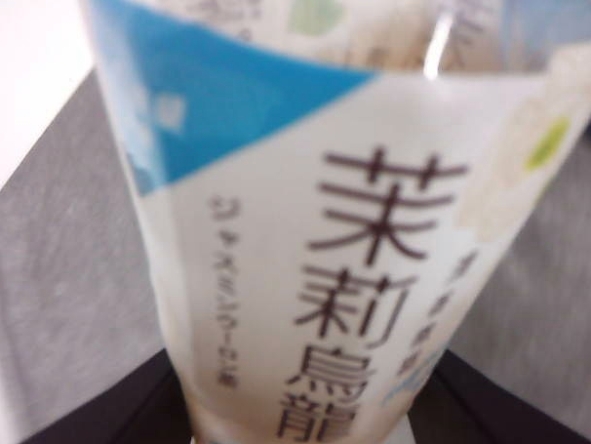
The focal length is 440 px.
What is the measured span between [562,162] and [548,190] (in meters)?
0.041

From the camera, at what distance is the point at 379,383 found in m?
0.057

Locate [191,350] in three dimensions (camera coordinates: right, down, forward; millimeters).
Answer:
(-17, 21, 73)

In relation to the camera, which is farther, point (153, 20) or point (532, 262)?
point (532, 262)

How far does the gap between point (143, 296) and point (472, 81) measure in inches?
11.06

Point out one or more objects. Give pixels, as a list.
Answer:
- clear jasmine tea bottle [314,237]

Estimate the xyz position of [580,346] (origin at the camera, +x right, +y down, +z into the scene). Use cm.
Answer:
(14.3, 6.3, 22.1)

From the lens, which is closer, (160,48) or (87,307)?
(160,48)

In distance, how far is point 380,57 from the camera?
0.286 feet

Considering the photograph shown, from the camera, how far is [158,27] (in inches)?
2.62

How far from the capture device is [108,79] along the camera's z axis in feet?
0.221

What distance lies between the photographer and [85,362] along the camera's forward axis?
12.25 inches

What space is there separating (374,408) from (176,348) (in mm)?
41

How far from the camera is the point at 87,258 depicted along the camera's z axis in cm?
33.9

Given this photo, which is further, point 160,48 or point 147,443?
point 147,443

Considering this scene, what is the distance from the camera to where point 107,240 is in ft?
1.101

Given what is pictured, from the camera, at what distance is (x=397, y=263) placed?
46mm
